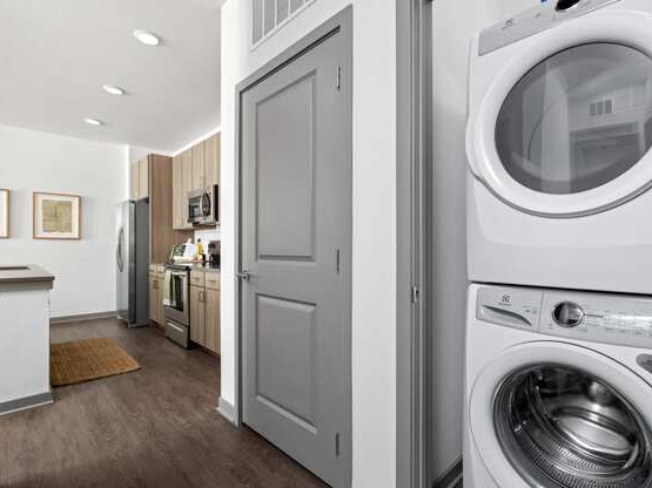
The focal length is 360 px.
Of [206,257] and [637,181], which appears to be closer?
[637,181]

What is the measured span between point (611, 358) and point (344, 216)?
3.25 ft

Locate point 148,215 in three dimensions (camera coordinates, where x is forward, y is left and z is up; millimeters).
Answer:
(5010, 2385, 390)

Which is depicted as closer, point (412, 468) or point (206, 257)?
point (412, 468)

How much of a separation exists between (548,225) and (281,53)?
155cm

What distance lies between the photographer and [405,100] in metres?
1.25

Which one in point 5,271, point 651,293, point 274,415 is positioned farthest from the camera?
point 5,271

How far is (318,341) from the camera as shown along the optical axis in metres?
1.66

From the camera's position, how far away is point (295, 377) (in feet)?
5.91

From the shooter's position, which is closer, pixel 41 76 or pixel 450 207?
pixel 450 207

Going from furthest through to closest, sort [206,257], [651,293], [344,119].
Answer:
[206,257] → [344,119] → [651,293]

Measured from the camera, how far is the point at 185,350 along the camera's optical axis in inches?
151

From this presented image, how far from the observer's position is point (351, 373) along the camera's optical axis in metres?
1.48

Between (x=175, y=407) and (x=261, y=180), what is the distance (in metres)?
1.62

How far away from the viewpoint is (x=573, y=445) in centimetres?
99

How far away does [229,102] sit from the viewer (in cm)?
236

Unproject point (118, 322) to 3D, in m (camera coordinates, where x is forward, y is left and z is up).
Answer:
(5.30, 2.95, -1.11)

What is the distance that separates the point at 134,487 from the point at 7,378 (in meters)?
1.51

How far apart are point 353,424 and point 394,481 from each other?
0.25 m

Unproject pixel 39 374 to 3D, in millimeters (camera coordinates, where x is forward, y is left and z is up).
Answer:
(2583, 1965, -899)

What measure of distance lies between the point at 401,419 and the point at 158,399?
78.1 inches

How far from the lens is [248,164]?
2146 millimetres

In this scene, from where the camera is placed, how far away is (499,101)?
1034 mm
